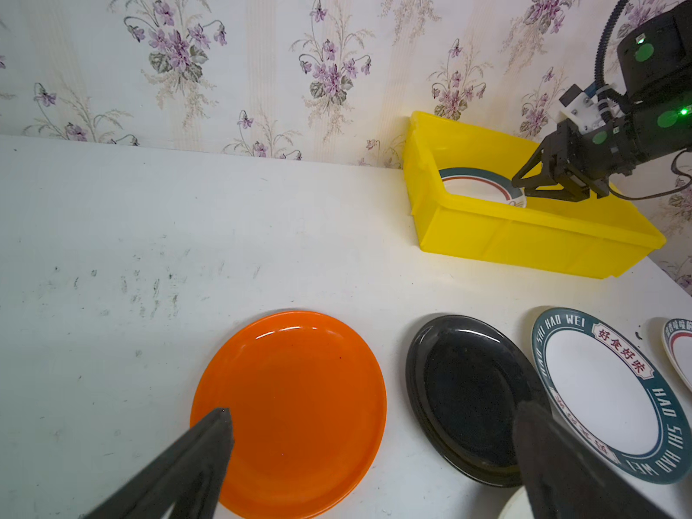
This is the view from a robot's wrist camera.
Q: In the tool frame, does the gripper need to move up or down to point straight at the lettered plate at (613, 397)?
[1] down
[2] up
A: 1
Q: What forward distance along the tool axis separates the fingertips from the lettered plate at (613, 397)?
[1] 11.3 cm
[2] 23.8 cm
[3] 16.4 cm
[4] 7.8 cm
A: 3
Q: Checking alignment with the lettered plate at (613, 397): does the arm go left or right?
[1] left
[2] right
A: 2
